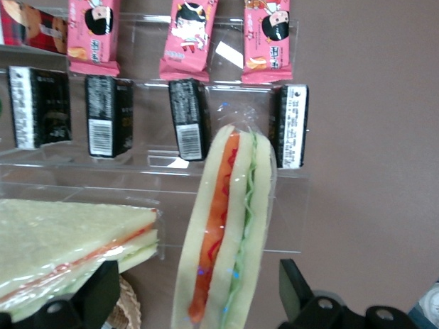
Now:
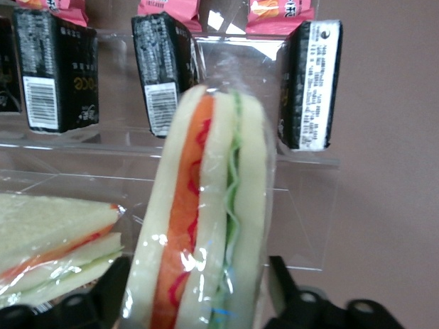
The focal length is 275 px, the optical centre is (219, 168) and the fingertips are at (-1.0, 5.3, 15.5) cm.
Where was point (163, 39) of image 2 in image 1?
[190, 95]
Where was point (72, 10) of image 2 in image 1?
[110, 63]
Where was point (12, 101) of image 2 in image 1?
[67, 133]
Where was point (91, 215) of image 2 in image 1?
[139, 217]
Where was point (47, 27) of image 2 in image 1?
[109, 86]
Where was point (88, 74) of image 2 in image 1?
[129, 114]
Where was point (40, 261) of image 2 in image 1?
[108, 248]
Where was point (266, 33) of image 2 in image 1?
[257, 83]
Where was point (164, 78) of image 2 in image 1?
[190, 120]
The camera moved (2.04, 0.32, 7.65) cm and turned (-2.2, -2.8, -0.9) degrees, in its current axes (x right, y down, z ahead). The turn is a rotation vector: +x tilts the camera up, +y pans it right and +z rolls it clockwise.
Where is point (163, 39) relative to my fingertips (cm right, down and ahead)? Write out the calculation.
Same point in image 1: (190, 95)
Lens distortion: small
Corrected for the turn = (190, 95) rotated by (2.2, 2.8, 0.9) degrees = (205, 84)
Disparity in y = 84 - 39 = 45 px
Pixels from centre = 84 - 168 = -84 px
Depth = (focal length × move down - pixels from centre × move ahead) / disparity = (275 × 0.32 - (-84) × 7.65) / 45 = (88 - (-642.6)) / 45 = 730.6 / 45 = 16.2 cm
Right of the camera = (x - centre x) × depth / focal length = (163 - 219) × 16.2 / 275 = -3.3 cm
Down from the camera = (y - centre y) × depth / focal length = (39 - 168) × 16.2 / 275 = -7.6 cm
Offset = (right, down, depth) - fingertips = (-3.3, -7.6, 16.2) - (-1.0, 5.3, 15.5) = (-2.3, -12.9, 0.7) cm
Would closing now pinch that exact spot? no
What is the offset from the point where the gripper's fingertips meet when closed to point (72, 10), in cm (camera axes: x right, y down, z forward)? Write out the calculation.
Same point in image 1: (110, 63)
Lens distortion: small
Corrected for the turn = (110, 63) rotated by (2.2, 2.8, 0.9) degrees = (125, 51)
Disparity in x = 125 - 72 = 53 px
Pixels from centre = 125 - 219 = -94 px
Depth = (focal length × move right - pixels from centre × move ahead) / disparity = (275 × 2.04 - (-94) × 7.65) / 53 = (561 - (-719.1)) / 53 = 1280.1 / 53 = 24.2 cm
Right of the camera ≈ -13.1 cm
Down from the camera ≈ -14.1 cm
Offset = (right, down, depth) - fingertips = (-13.1, -14.1, 24.2) - (-1.0, 5.3, 15.5) = (-12.1, -19.4, 8.7) cm
Would closing now pinch that exact spot? no
